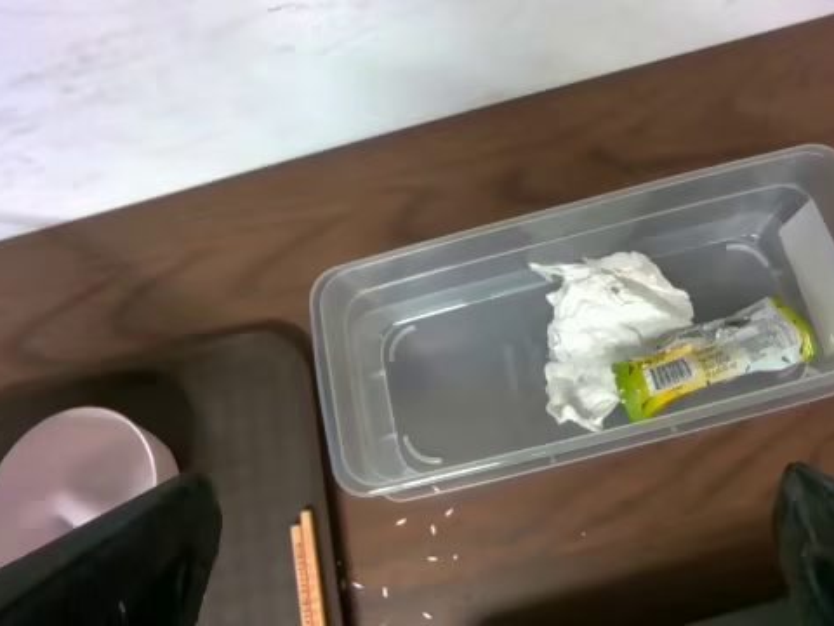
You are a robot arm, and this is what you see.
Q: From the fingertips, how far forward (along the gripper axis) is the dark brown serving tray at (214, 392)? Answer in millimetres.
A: Around 286 millimetres to go.
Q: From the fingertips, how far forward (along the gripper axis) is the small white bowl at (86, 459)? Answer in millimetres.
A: Around 239 millimetres to go.
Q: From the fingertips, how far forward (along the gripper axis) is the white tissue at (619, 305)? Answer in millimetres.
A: Around 274 millimetres to go.
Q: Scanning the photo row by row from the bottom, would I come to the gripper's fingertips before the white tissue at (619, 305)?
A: Yes.
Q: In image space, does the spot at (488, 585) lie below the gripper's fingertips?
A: Yes.
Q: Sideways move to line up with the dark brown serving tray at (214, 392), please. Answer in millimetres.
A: That's 206 millimetres left.
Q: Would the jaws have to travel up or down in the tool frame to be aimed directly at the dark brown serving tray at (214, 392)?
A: It's down.
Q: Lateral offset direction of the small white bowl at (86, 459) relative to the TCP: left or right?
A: Left, that's it.
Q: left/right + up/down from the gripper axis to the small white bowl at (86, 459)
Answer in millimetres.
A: The gripper should go 282 millimetres left and 187 millimetres down.
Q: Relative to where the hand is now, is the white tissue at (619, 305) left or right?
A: Right, that's it.
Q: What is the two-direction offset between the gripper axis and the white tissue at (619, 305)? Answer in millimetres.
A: Aligning the claw with the white tissue at (619, 305) in gripper coordinates takes 88 millimetres right and 82 millimetres down.
